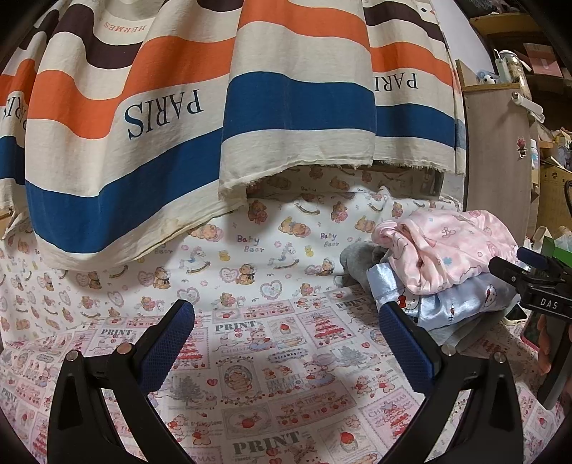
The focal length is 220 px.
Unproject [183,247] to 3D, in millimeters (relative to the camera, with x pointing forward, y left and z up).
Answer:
(278, 138, -13)

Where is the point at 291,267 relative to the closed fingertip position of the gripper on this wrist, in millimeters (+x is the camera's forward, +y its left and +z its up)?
(206, -10, -10)

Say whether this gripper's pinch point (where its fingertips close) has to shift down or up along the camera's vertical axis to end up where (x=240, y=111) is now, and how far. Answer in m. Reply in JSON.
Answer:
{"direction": "up", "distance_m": 0.153}

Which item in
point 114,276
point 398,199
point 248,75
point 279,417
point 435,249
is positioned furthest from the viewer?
point 398,199

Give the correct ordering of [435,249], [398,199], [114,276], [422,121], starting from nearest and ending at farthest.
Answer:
[435,249] → [114,276] → [422,121] → [398,199]

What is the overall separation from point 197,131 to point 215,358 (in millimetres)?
270

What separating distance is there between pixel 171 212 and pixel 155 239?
3.9 cm

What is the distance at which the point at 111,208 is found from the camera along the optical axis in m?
0.170

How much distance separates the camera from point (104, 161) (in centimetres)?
15.8

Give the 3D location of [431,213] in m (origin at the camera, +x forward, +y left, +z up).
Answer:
(0.249, -0.198, 0.033)

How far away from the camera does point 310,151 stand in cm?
24.4

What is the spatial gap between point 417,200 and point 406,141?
5.31 inches

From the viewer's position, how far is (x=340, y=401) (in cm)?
15.2

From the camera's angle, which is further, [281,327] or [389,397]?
[281,327]

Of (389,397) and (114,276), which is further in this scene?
(114,276)

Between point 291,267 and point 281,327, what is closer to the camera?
point 281,327

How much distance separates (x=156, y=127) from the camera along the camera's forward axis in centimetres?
18.4

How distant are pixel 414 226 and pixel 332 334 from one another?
163mm

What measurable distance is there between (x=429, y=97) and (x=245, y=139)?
348 millimetres

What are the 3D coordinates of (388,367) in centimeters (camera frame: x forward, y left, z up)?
(18.5, -10.9, -13.7)

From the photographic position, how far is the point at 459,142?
321 mm

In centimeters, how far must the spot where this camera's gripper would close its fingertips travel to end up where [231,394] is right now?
12.4

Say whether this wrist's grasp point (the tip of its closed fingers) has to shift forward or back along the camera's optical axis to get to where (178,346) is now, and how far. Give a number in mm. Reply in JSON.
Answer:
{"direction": "back", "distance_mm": 45}

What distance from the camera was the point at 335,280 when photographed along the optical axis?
0.370 m

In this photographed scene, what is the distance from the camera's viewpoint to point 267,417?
139 mm

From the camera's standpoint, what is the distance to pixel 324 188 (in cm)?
43.5

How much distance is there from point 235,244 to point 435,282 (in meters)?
0.250
